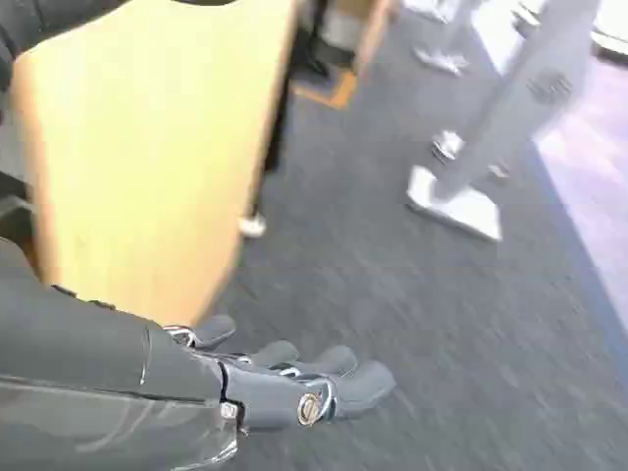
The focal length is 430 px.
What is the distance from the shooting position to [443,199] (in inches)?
66.03

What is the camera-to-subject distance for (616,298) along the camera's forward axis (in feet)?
5.185

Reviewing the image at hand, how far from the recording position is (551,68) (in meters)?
1.259

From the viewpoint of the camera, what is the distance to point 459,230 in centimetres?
167.7

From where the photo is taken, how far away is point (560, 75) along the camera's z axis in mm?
1261

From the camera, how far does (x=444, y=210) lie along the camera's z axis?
169.8 cm

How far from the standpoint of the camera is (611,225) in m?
2.004
